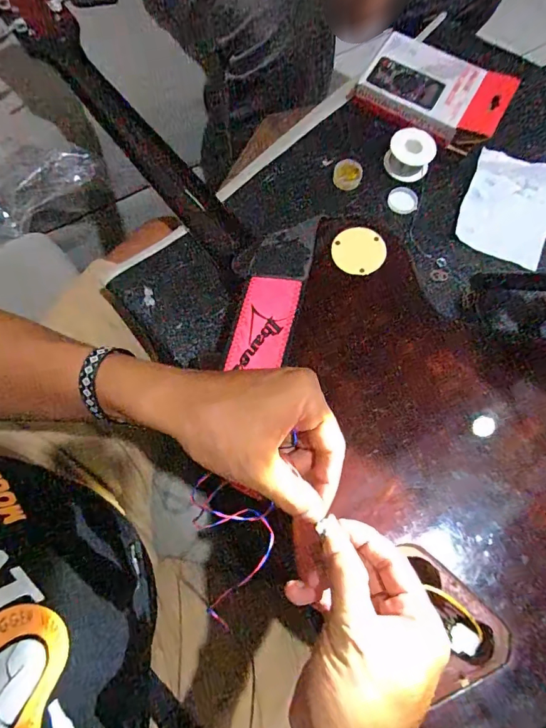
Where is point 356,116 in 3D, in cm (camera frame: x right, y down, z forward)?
(10.4, -30.6, 52.4)

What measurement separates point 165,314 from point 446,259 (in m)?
0.32

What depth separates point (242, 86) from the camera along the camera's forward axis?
1.998 feet

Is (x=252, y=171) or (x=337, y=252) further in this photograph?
(x=252, y=171)

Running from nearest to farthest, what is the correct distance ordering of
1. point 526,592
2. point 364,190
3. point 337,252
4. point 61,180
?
point 526,592
point 337,252
point 364,190
point 61,180

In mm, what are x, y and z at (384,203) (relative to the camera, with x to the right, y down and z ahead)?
(132, -189, 501)

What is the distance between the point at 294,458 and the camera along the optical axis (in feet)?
0.95

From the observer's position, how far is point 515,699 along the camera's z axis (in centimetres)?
29.3

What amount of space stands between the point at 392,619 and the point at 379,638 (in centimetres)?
1.4

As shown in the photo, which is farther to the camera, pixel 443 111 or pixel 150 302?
pixel 443 111

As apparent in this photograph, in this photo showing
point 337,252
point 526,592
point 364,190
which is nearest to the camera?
point 526,592

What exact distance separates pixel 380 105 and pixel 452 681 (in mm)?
585

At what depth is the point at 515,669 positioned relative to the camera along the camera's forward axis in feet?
0.99

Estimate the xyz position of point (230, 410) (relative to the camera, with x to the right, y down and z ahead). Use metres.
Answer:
(-0.025, 0.027, 0.248)

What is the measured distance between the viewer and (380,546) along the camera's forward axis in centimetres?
27.5

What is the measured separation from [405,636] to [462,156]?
20.58 inches

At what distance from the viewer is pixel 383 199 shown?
502 millimetres

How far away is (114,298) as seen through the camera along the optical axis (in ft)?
1.44

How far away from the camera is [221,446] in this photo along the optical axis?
0.25m

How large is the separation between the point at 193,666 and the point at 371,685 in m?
0.28

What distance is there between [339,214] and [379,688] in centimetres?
43.8

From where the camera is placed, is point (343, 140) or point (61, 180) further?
point (61, 180)

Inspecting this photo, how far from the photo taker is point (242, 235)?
18.71 inches
